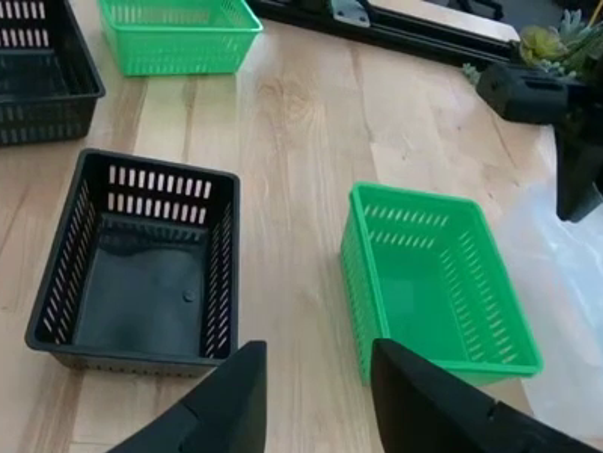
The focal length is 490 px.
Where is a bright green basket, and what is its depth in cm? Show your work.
Pixel: (172, 36)
Endpoints: (106, 37), (254, 37)
Span in the image = 254 − 106 = 148 px
Physical span ≈ 13.8 cm
Depth = focal length × physical span ÷ span in the image = 490 × 13.8 ÷ 148 = 45.7 cm
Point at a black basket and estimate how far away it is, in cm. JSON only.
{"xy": [18, 80], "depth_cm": 43.2}
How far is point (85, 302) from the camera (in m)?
0.323
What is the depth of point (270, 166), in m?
0.449
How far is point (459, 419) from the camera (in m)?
0.069
